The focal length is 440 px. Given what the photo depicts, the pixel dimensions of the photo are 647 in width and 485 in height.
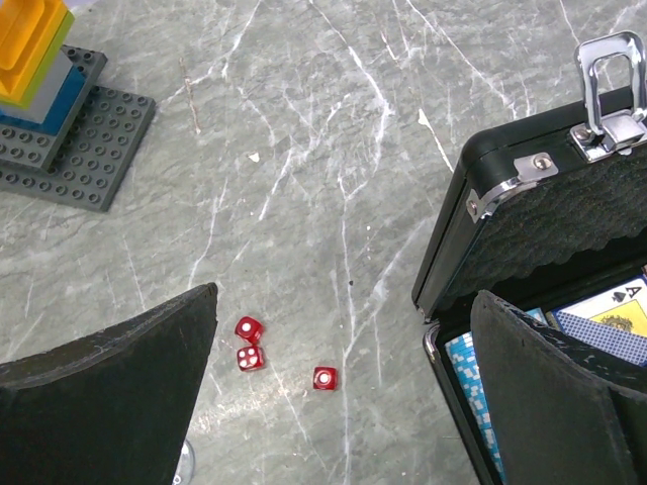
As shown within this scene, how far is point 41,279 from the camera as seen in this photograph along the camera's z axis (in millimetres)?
411

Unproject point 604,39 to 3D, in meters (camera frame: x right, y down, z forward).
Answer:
(0.097, -0.070, 0.141)

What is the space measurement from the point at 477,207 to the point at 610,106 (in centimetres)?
6.4

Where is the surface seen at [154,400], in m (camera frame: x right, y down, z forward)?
(-0.041, 0.038, 0.108)

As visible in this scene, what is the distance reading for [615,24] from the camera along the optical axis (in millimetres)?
481

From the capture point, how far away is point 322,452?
342 mm

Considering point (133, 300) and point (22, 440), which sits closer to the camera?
point (22, 440)

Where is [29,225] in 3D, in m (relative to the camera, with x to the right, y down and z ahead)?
(-0.274, -0.016, 0.431)

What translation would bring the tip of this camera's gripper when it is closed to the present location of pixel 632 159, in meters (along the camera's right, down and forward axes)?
(0.116, -0.052, 0.013)

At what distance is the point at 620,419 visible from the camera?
60mm

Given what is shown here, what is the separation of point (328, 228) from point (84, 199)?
0.226 meters

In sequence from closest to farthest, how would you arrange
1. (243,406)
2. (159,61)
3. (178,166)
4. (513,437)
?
(513,437) → (243,406) → (178,166) → (159,61)

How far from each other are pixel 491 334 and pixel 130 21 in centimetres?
55.5

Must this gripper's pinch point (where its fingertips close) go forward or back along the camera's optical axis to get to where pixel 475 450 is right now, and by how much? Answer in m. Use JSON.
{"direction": "forward", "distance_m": 0.158}

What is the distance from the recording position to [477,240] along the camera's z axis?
0.631 ft

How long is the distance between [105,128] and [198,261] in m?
0.167

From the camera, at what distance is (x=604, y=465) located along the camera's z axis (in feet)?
0.211

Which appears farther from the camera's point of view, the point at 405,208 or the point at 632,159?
the point at 405,208

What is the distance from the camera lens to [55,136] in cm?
41.0

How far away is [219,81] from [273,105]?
68 millimetres

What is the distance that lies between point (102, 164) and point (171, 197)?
71 millimetres

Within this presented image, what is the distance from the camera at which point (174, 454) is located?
12.1cm

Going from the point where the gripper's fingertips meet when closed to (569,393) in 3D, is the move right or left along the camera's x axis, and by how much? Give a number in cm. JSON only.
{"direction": "right", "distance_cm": 3.8}

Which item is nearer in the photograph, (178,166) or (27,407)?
(27,407)

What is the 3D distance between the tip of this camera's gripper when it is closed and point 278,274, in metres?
0.253

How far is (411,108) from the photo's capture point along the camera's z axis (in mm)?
454

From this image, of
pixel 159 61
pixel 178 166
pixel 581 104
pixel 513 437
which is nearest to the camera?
pixel 513 437
